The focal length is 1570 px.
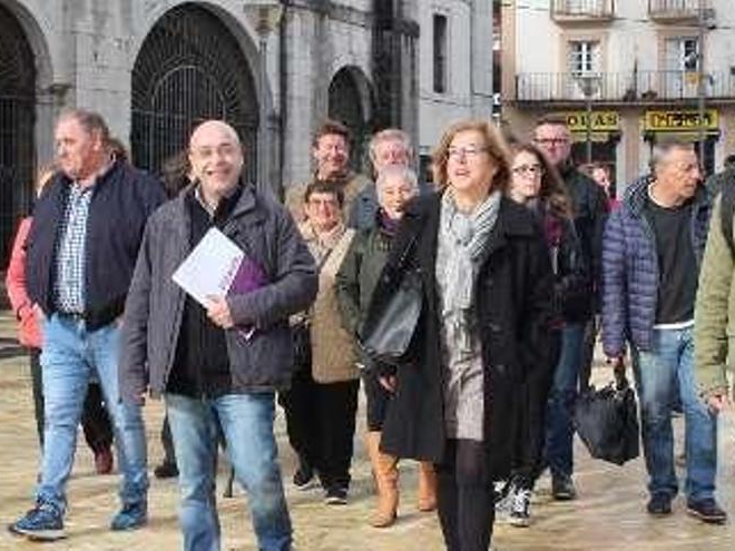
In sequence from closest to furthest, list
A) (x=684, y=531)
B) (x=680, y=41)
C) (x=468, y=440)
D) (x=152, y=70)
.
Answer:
(x=468, y=440), (x=684, y=531), (x=152, y=70), (x=680, y=41)

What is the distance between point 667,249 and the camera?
26.1 ft

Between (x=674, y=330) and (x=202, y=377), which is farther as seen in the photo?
(x=674, y=330)

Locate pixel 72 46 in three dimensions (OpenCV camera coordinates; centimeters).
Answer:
(-461, -359, 2450)

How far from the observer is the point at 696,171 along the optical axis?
797 cm

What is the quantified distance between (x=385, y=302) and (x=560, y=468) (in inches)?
115

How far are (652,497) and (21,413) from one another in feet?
17.6

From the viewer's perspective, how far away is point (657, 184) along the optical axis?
804 centimetres

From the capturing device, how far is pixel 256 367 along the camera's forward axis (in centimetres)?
596

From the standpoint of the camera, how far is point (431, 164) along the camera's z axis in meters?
6.35

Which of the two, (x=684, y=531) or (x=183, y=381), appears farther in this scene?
(x=684, y=531)

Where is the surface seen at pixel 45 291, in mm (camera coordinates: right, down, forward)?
(-1518, 73, 7364)

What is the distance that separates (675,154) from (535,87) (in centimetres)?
4923

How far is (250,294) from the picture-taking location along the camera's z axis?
592cm

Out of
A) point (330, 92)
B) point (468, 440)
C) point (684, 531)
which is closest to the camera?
point (468, 440)

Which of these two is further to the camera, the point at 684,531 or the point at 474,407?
the point at 684,531

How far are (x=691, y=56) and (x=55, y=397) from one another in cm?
5099

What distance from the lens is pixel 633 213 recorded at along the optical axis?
8022mm

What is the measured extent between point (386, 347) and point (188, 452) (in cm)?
95

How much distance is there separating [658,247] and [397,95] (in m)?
27.8

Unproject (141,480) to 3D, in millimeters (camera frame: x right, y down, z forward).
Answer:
(-1087, 988, 7544)

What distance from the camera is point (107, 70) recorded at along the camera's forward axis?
25225mm

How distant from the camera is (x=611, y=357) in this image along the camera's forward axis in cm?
788
